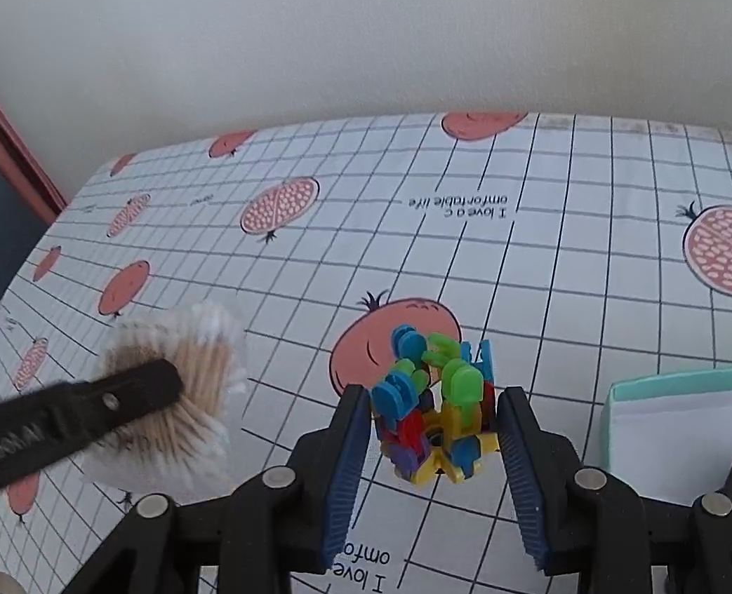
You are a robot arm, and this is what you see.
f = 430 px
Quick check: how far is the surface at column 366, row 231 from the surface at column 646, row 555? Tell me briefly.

Close to 25.5 cm.

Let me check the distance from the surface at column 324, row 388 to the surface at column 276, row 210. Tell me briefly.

Straight line: 17.2 cm.

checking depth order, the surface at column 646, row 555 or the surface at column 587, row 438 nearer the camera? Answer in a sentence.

It looks like the surface at column 646, row 555 is nearer.

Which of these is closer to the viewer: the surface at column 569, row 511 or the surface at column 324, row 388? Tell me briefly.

Going with the surface at column 569, row 511.

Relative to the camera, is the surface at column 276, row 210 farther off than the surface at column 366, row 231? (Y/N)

Y.

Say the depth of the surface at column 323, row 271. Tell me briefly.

Estimated at 27.8 cm.

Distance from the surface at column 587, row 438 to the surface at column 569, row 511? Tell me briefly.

~10.7 cm

